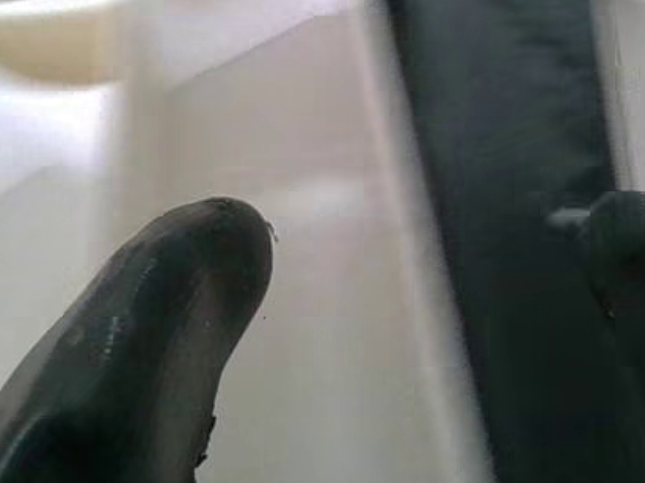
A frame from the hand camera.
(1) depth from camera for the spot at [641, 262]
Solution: 81 mm
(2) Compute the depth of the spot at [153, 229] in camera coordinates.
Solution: 85 mm
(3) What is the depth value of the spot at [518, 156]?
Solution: 157 mm
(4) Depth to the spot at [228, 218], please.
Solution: 91 mm
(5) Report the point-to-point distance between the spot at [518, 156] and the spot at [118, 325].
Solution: 118 mm
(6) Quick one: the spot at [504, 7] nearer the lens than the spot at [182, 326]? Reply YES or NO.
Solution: NO
